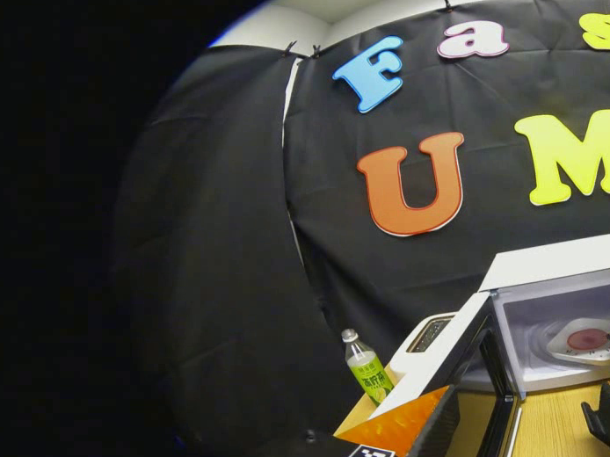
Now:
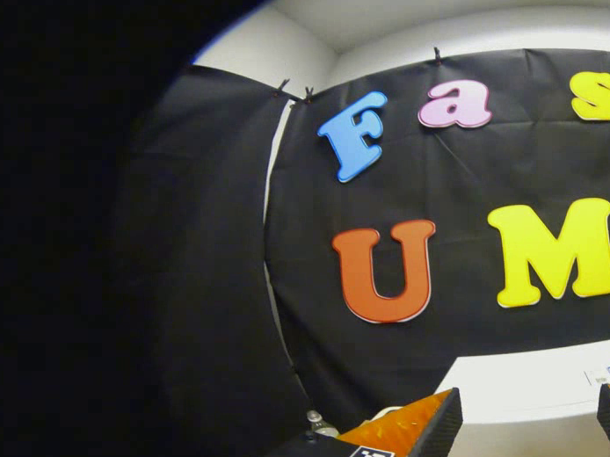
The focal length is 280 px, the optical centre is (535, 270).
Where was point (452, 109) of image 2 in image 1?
[469, 43]
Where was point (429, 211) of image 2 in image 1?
[456, 125]
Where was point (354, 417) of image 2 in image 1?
[385, 348]
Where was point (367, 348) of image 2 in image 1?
[399, 264]
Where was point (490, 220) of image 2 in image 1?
[517, 128]
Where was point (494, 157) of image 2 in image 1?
[515, 78]
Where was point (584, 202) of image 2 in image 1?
[605, 112]
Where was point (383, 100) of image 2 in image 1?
[399, 42]
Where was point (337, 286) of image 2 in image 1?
[364, 206]
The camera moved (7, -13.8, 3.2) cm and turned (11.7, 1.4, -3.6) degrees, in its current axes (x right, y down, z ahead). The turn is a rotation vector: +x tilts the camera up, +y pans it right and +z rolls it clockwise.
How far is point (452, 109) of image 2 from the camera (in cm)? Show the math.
Match in image 1: (469, 43)
Lens distortion: too large to triangulate
Estimated depth ≈ 67.3 cm
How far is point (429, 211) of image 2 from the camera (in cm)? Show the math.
Match in image 1: (456, 125)
Lens distortion: too large to triangulate
Estimated depth ≈ 66.3 cm
